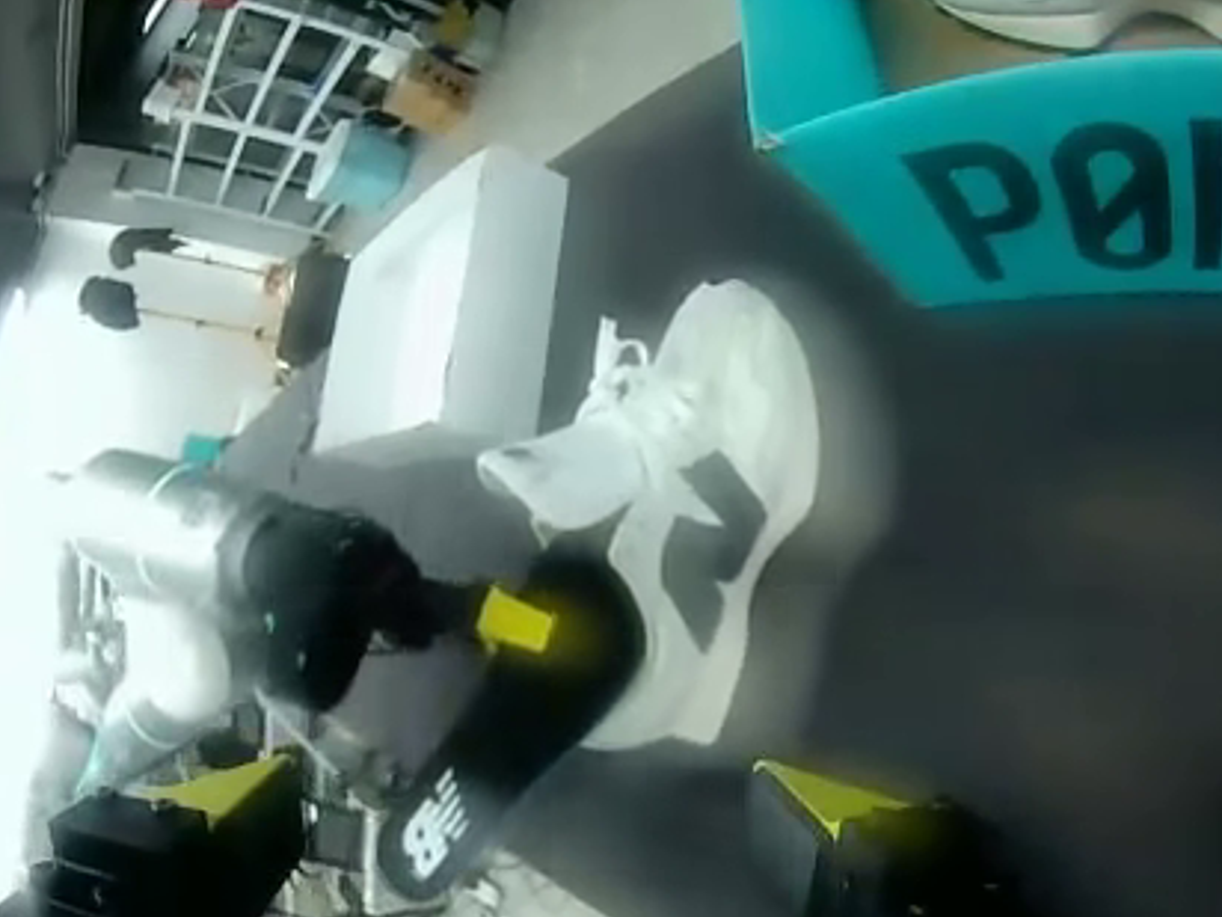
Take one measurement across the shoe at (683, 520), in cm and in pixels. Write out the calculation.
Actual size: about 21.1 cm
Edge pixels: (609, 329), (740, 667)
Size in the image = sqrt((740 - 609)^2 + (667 - 329)^2) = 362 px
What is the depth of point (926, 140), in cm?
15.3
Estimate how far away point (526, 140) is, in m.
2.155
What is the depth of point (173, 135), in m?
3.534
